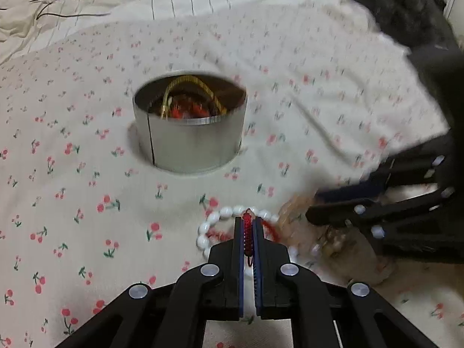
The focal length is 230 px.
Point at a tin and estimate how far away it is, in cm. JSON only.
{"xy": [189, 143], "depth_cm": 16.4}
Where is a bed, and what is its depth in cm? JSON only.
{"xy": [59, 147], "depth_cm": 17.5}
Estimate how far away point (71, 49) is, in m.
0.31
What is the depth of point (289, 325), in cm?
11.1
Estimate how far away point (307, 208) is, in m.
0.18
